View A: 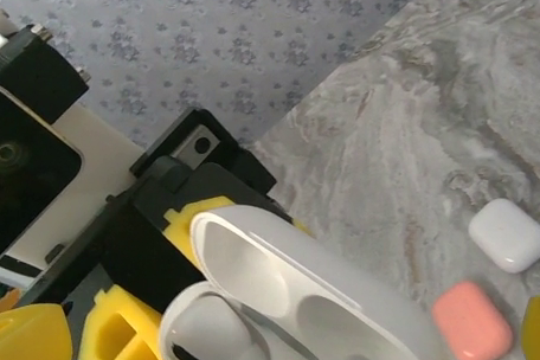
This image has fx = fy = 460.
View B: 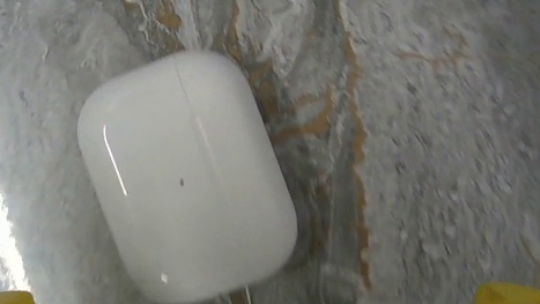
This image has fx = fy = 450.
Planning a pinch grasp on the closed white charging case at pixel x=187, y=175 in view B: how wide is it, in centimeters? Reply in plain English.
The physical width of the closed white charging case at pixel x=187, y=175 in view B comes out to 4.4 cm.
